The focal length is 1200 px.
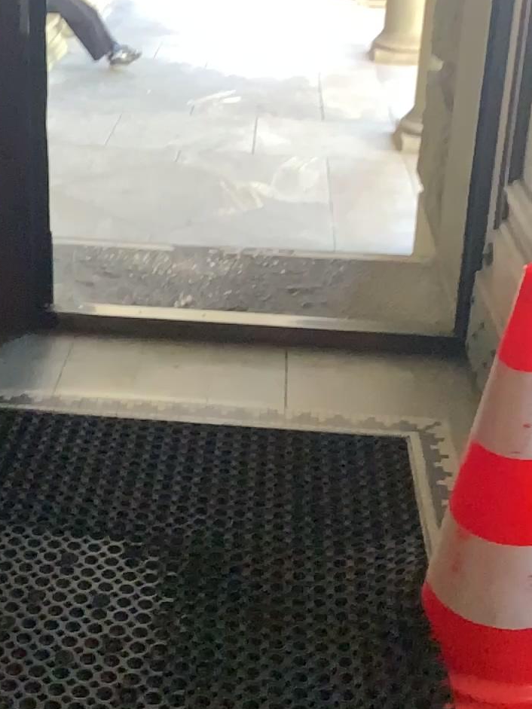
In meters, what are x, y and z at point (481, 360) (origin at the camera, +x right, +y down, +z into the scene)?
(0.58, 0.01, 3.36)

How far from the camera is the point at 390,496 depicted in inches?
108

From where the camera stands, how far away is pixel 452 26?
14.7 feet

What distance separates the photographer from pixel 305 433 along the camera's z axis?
2.97 m

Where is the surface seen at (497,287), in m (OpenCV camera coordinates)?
(0.57, -0.17, 3.02)

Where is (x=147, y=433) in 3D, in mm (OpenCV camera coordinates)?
(-286, 191, 2912)

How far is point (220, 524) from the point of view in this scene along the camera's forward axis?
262 cm

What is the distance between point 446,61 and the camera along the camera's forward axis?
14.9 feet

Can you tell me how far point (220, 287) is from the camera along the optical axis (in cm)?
367

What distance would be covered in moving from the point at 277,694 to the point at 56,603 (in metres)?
0.47

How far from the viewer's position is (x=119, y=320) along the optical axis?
348cm

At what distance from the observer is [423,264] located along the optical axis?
3904mm

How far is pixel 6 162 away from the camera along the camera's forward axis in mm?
3200
